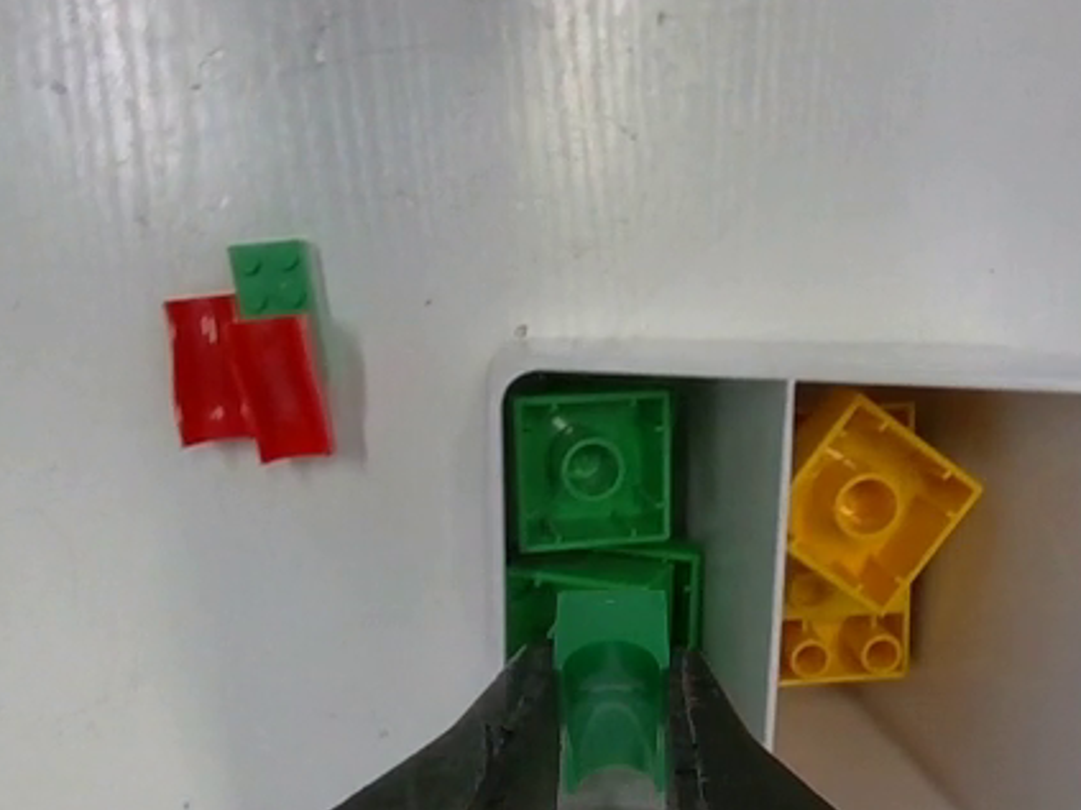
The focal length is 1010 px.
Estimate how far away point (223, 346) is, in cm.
21.9
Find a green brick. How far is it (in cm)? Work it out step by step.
Position in the image: (591, 448)
Edge pixels: (591, 391), (596, 544)
Apparent size = √((596 − 591)² + (544 − 391)²) = 153 px
Real size ≈ 3.1 cm
Depth = focal length × real size / apparent size = 1010 × 3.1 / 153 = 20.5 cm
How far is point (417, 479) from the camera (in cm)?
24.7
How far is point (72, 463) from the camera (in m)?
0.233
